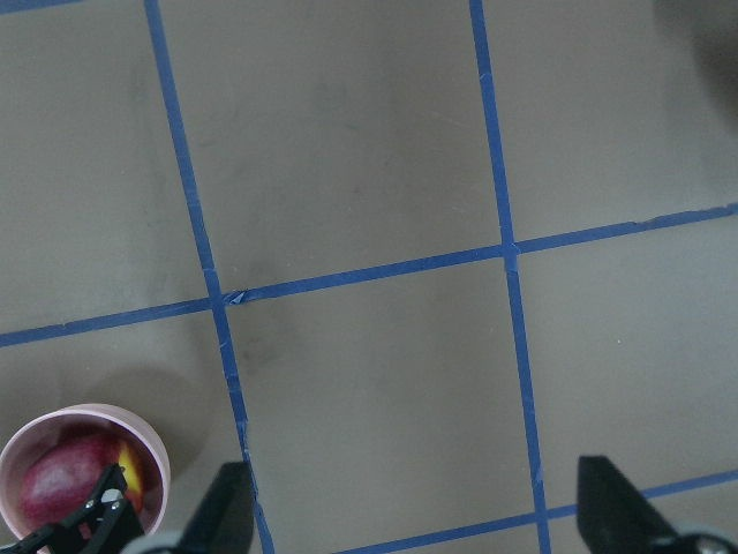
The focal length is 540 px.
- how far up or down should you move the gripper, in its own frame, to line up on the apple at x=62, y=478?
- 10.1 centimeters down
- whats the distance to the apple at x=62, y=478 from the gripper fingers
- 31.5 centimeters
